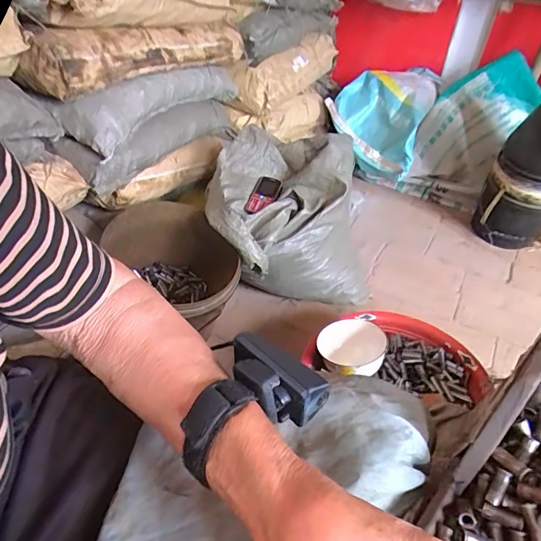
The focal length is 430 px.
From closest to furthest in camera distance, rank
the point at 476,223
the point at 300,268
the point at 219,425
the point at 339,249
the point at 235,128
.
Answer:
the point at 219,425
the point at 300,268
the point at 339,249
the point at 235,128
the point at 476,223

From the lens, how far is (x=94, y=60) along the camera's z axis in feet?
2.49

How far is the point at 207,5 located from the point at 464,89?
3.094 feet

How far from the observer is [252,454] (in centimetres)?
23.1

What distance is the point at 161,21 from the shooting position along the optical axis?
85.2 centimetres

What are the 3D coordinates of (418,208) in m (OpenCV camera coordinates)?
(0.498, -0.208, 1.436)

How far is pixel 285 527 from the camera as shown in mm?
197

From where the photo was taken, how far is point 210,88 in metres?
1.05

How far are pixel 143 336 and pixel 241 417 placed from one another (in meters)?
0.10

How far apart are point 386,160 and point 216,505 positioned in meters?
1.28

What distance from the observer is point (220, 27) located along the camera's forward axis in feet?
3.23

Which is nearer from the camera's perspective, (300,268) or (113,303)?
(113,303)

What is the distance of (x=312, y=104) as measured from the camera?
1.40 meters

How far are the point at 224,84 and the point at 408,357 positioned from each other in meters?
0.80

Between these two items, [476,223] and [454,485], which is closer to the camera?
[454,485]

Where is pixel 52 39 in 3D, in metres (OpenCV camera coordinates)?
(-0.367, -0.389, 0.718)

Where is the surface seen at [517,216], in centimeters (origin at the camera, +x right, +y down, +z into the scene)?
(73.4, -16.2, 126.6)

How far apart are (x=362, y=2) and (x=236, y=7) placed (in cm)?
40.0

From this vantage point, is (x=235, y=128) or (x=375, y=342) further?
(x=235, y=128)

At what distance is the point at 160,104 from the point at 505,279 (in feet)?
3.40

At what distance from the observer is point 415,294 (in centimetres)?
116.6

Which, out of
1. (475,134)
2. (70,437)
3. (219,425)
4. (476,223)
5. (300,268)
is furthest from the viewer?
(475,134)

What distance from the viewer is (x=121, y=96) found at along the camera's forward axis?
0.84 metres
